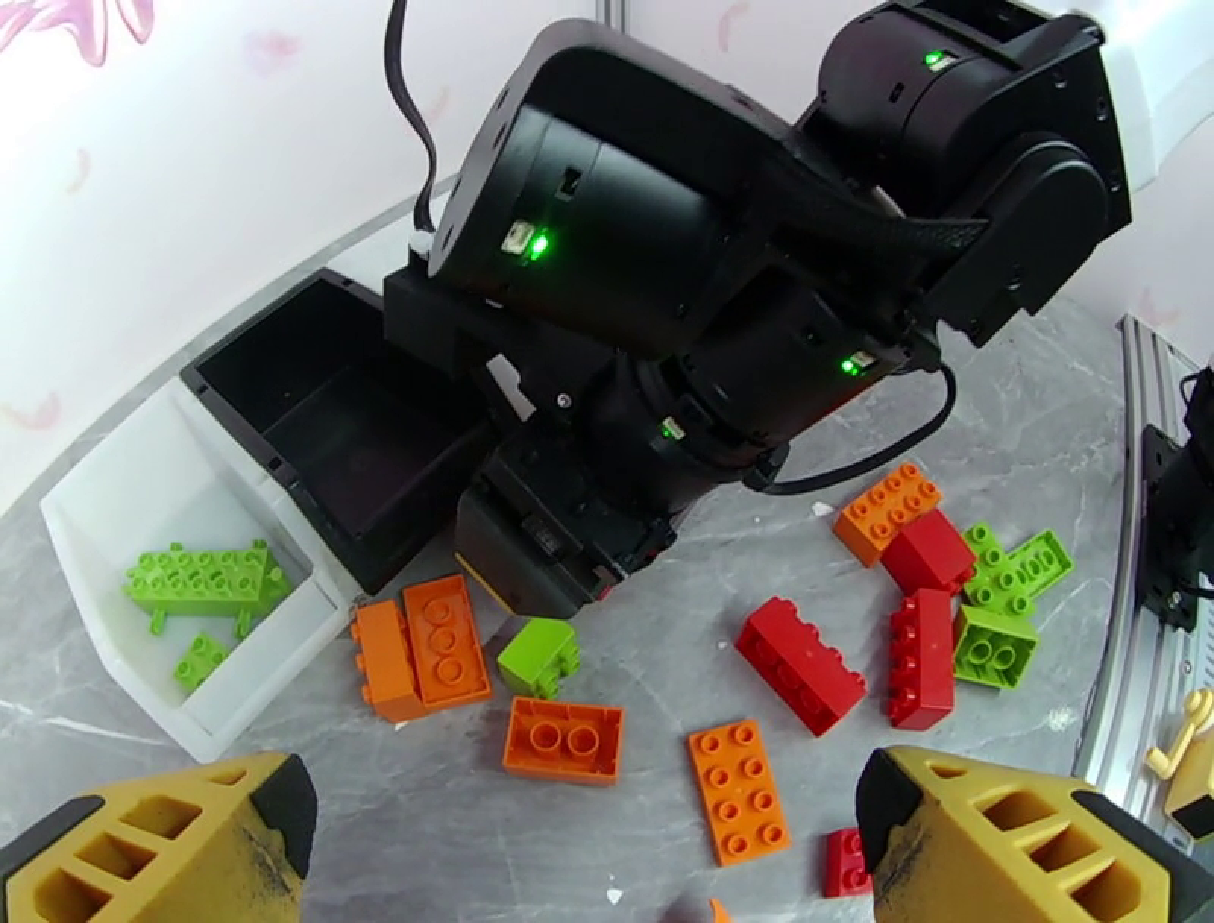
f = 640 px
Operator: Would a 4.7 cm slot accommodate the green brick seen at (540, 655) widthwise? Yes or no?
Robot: yes
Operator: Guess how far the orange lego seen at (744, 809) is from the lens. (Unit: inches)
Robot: 9.5 in
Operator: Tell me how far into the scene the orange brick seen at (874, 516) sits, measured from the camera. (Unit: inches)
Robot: 12.7 in
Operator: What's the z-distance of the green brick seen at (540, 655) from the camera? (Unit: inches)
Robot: 10.5 in
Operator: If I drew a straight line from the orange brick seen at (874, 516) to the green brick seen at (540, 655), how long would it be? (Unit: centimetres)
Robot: 19.3 cm
